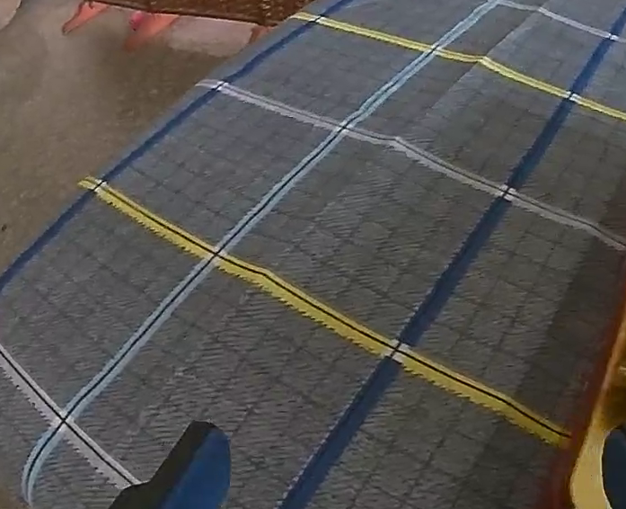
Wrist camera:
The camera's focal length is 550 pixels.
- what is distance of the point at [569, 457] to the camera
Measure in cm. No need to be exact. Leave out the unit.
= 14
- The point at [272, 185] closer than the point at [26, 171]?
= yep
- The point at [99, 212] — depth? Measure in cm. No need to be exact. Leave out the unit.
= 30
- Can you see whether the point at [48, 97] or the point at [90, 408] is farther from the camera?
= point at [48, 97]
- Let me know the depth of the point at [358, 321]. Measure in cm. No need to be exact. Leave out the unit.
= 24
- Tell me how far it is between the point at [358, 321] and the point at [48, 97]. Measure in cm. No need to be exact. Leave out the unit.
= 177
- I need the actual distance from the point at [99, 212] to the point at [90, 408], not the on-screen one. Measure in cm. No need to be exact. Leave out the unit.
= 12
